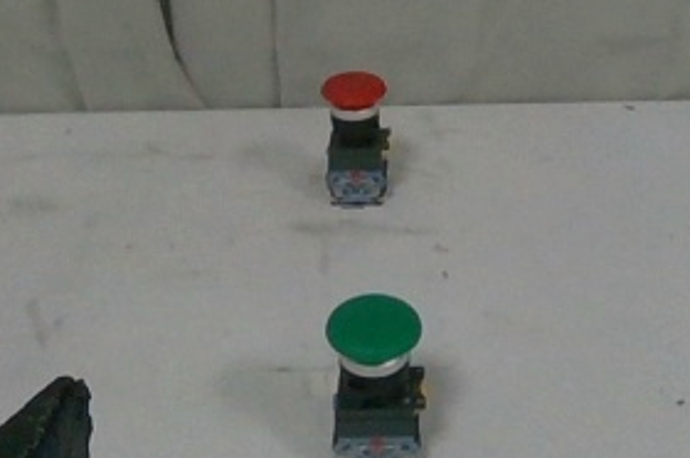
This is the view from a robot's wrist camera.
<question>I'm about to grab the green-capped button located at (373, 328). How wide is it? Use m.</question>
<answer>0.04 metres</answer>
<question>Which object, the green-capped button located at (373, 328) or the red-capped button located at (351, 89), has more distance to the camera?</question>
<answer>the red-capped button</answer>
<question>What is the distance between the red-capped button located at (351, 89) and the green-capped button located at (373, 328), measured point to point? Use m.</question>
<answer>0.22 metres</answer>
